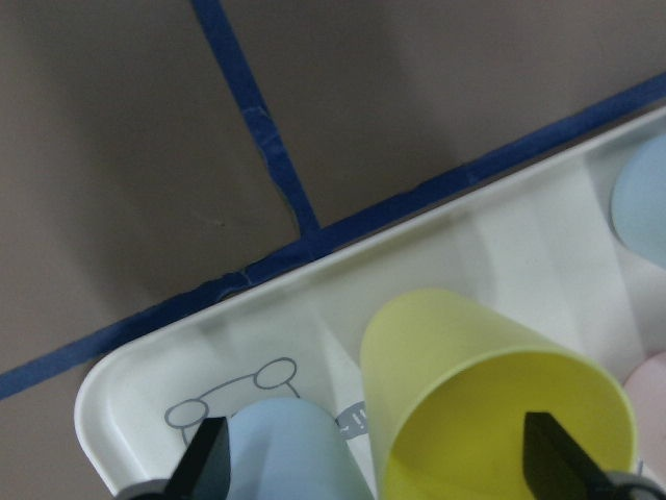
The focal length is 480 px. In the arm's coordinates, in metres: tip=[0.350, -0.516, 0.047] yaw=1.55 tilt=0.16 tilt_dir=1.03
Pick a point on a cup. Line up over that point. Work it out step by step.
Cup: pixel (454, 372)
Going straight down, the gripper lands at: (373, 425)
Error right in the picture ≈ 0.018 m
Error up in the picture ≈ 0.029 m
Picture right, in the arm's axes = (cos(yaw), sin(yaw)) = (cos(1.55), sin(1.55)) = (0.021, 1.000)
Picture up, in the arm's axes = (-sin(yaw), cos(yaw)) = (-1.000, 0.021)
Move = error right · picture right + error up · picture up = 0.018 · (0.021, 1.000) + 0.029 · (-1.000, 0.021) = (-0.029, 0.019) m
Goal = tip + move = (0.350, -0.516) + (-0.029, 0.019) = (0.321, -0.497) m
Distance to move = √((-0.029)² + 0.019²) = 0.035 m
Lined up before moving (within 0.02 m)? 0.035 ≥ 0.02, so no
